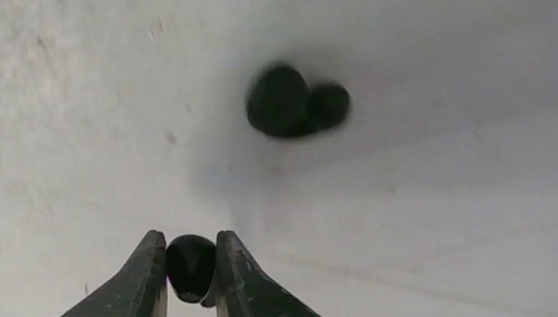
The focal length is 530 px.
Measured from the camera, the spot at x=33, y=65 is 5 in away.
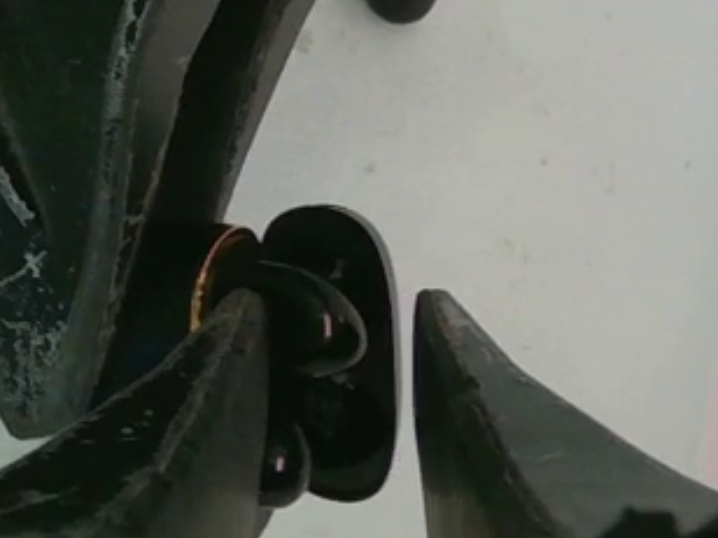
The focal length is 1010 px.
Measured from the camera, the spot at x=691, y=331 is 28 in away.
